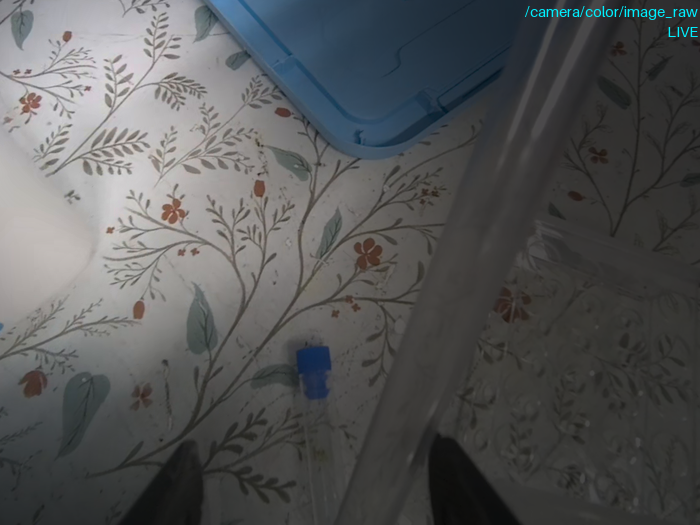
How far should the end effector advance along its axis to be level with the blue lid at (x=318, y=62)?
0.22 m
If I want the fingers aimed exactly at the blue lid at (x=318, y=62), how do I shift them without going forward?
right by 0.01 m, then up by 0.05 m
